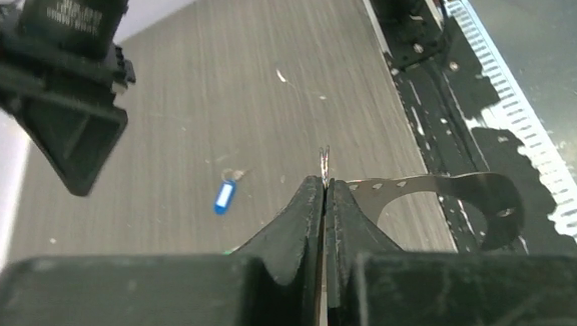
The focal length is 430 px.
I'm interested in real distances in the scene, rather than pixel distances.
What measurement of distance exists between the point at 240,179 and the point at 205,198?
0.194 feet

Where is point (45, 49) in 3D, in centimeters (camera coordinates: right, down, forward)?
(-15.1, -7.1, 27.9)

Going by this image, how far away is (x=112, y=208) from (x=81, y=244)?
7.0cm

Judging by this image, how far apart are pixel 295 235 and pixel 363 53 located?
53.0 centimetres

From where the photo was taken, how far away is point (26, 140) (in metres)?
0.913

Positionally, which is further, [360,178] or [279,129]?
[279,129]

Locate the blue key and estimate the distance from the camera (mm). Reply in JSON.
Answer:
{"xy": [223, 197], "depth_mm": 600}

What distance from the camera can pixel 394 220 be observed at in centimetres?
47.3

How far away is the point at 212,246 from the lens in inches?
22.84

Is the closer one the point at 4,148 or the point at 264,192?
the point at 264,192

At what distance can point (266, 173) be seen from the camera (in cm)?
58.4

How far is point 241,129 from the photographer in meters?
0.639

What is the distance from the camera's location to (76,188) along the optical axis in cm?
32.5

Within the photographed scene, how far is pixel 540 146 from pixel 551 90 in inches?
2.68

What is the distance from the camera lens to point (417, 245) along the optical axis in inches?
17.71

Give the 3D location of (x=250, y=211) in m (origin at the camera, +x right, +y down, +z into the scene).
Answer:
(-0.047, 0.062, 0.573)

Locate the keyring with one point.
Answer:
[466,192]

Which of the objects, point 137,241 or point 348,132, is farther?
point 137,241

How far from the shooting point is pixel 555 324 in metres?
0.030
